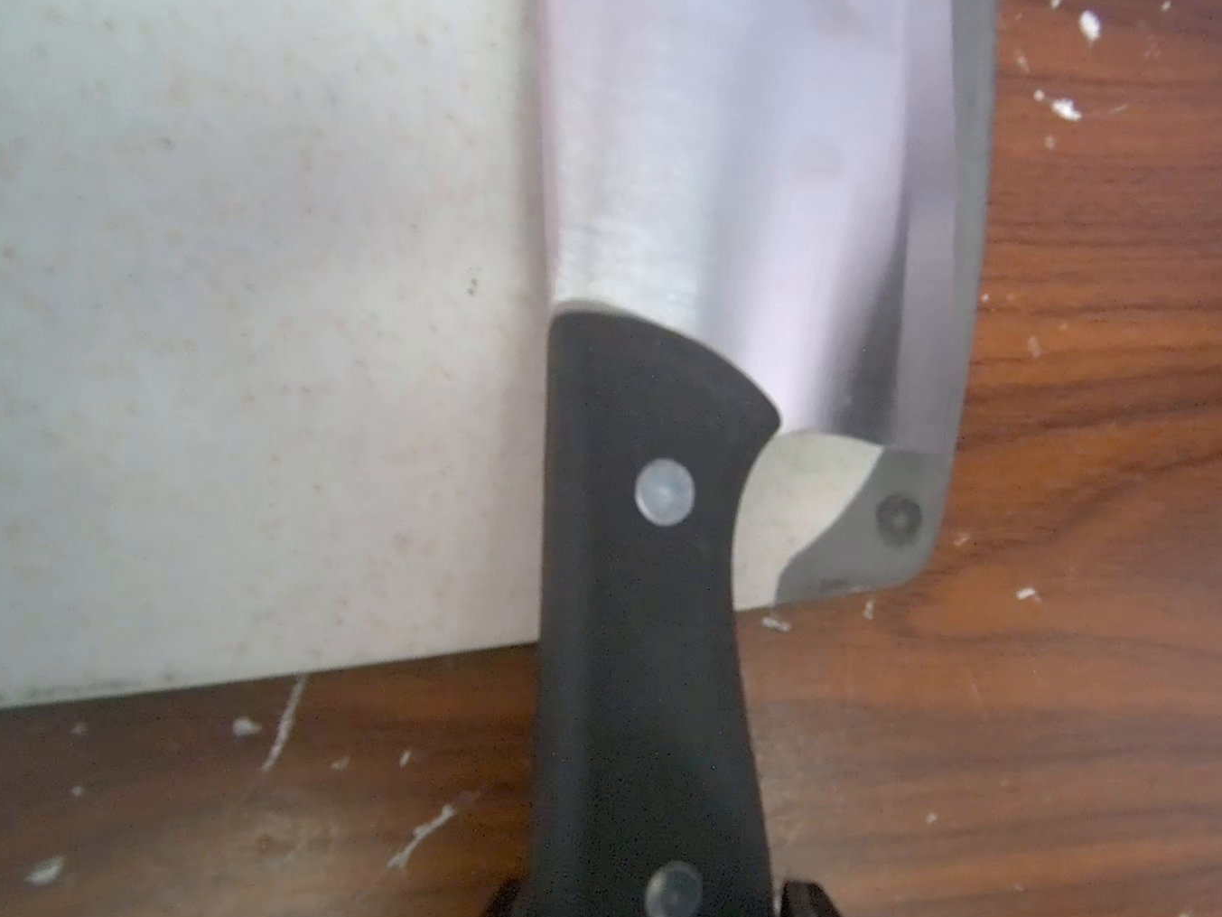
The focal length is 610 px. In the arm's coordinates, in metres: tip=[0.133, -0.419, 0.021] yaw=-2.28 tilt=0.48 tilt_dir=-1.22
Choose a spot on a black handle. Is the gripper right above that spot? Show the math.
Black handle: pixel (644, 765)
Where the gripper would land: (660, 886)
Error right in the image ≈ -0.006 m
Error up in the image ≈ 0.024 m
Image right, in the arm's axes = (cos(yaw), sin(yaw)) = (cos(-2.28), sin(-2.28)) = (-0.651, -0.759)
Image up, in the arm's axes = (-sin(yaw), cos(yaw)) = (0.759, -0.651)
Move = error right * image right + error up * image up = -0.006 * (-0.651, -0.759) + 0.024 * (0.759, -0.651) = (0.022, -0.011) m
Target = tip + move = (0.133, -0.419) + (0.022, -0.011) = (0.155, -0.430) m
Length of the move = sqrt(0.022^2 + (-0.011)^2) = 0.025 m
Lined up (within 0.02 m)? 0.025 >= 0.02, so no
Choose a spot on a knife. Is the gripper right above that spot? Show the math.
Knife: pixel (764, 103)
Where the gripper would land: (660, 886)
Error right in the image ≈ 0.016 m
Error up in the image ≈ 0.113 m
Image right, in the arm's axes = (cos(yaw), sin(yaw)) = (cos(-2.28), sin(-2.28)) = (-0.651, -0.759)
Image up, in the arm's axes = (-sin(yaw), cos(yaw)) = (0.759, -0.651)
Move = error right * image right + error up * image up = 0.016 * (-0.651, -0.759) + 0.113 * (0.759, -0.651) = (0.075, -0.086) m
Target = tip + move = (0.133, -0.419) + (0.075, -0.086) = (0.208, -0.505) m
Length of the move = sqrt(0.075^2 + (-0.086)^2) = 0.114 m
Lined up (within 0.02 m)? 0.114 >= 0.02, so no
